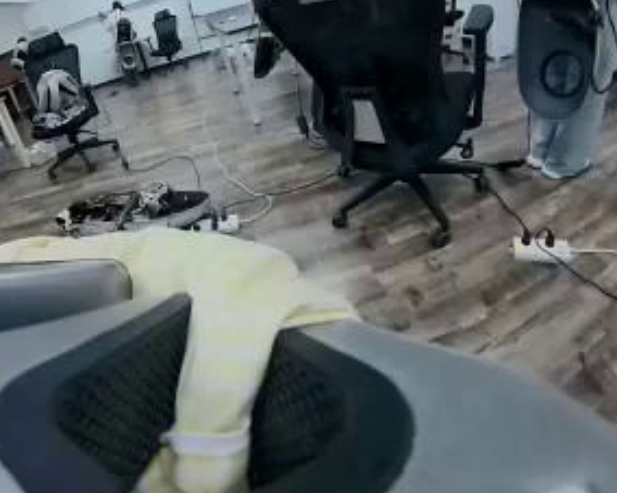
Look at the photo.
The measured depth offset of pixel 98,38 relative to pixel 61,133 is 2.0 meters.
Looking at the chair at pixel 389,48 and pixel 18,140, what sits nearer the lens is the chair at pixel 389,48.
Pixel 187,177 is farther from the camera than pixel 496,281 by 0.8 meters.
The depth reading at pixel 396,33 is 0.7 meters.
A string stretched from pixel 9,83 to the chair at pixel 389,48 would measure 6.5 meters.
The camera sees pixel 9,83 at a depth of 3.7 meters.
